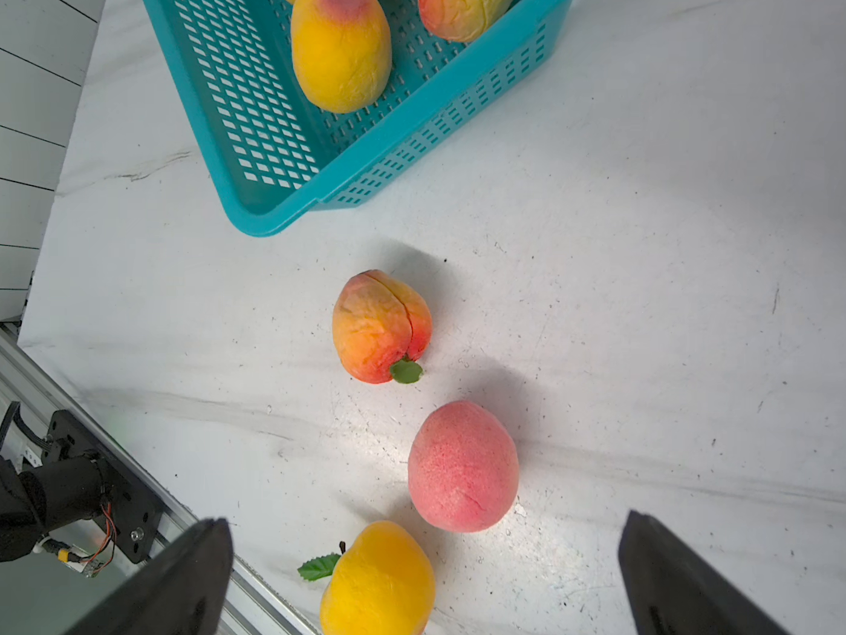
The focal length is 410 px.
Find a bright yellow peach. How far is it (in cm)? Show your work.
Location: (342, 51)
Edges: (292, 47), (390, 39)
Size in the image = √((390 - 292)² + (47 - 39)²) = 98 px
Real size ≈ 6.9 cm
Distance = focal length · real size / size in the image = 410 · 6.9 / 98 = 28.9 cm
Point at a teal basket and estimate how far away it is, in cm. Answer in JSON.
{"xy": [294, 157], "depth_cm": 32.3}
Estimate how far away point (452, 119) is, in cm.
27.8
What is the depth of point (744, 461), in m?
0.239
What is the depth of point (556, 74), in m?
0.285
